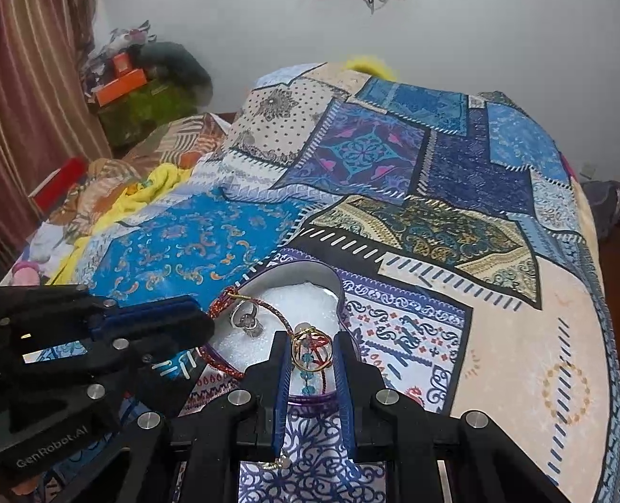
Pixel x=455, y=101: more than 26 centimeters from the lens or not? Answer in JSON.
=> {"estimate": true}
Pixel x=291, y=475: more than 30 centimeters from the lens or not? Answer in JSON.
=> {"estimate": false}
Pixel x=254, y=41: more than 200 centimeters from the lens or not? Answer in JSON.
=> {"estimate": false}
